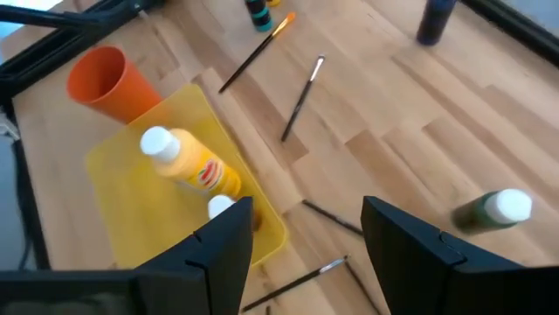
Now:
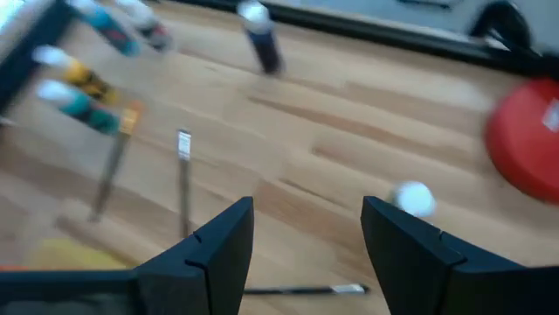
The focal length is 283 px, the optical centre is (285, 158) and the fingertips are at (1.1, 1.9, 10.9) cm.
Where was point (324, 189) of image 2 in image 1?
[417, 164]
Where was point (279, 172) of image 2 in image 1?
[385, 131]
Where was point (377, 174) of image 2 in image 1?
[472, 177]
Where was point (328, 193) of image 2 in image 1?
[418, 169]
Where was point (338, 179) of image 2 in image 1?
[433, 162]
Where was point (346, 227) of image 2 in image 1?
[416, 201]
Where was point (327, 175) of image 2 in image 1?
[425, 154]
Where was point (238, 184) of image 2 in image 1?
[345, 122]
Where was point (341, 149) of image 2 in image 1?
[452, 140]
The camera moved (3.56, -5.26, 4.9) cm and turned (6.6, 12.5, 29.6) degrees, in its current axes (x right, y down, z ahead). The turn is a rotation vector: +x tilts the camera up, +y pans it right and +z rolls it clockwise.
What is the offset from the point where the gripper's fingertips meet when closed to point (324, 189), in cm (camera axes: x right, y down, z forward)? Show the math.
In image 1: (417, 164)
Lens distortion: small
Corrected for the turn = (417, 164) rotated by (-6.6, -12.5, -29.6) degrees = (345, 147)
Parallax in y = 147 - 189 = -42 px
Pixels from centre = 147 - 158 = -11 px
Depth = (focal length * move down - pixels from centre * move ahead) / parallax = (283 * (-5.26) - (-11) * 4.9) / (-42) = (-1488.58 - (-53.9)) / (-42) = -1434.68 / (-42) = 34.2 cm
Right of the camera = (x - centre x) * depth / focal length = (324 - 285) * 34.2 / 283 = 4.7 cm
Down from the camera = (y - centre y) * depth / focal length = (189 - 158) * 34.2 / 283 = 3.7 cm
From the fingertips = (right, down, depth) - fingertips = (4.7, 3.7, 34.2) - (1.1, 1.9, 10.9) = (3.6, 1.8, 23.3) cm
Between the fingers? no
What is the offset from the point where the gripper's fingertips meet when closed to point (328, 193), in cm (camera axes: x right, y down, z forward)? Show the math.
In image 1: (418, 169)
Lens distortion: small
Corrected for the turn = (418, 169) rotated by (-6.6, -12.5, -29.6) degrees = (348, 151)
Parallax in y = 151 - 193 = -42 px
Pixels from centre = 151 - 158 = -7 px
Depth = (focal length * move down - pixels from centre * move ahead) / parallax = (283 * (-5.26) - (-7) * 4.9) / (-42) = (-1488.58 - (-34.3)) / (-42) = -1454.28 / (-42) = 34.6 cm
Right of the camera = (x - centre x) * depth / focal length = (328 - 285) * 34.6 / 283 = 5.3 cm
Down from the camera = (y - centre y) * depth / focal length = (193 - 158) * 34.6 / 283 = 4.3 cm
From the fingertips = (right, down, depth) - fingertips = (5.3, 4.3, 34.6) - (1.1, 1.9, 10.9) = (4.2, 2.4, 23.7) cm
Between the fingers? no
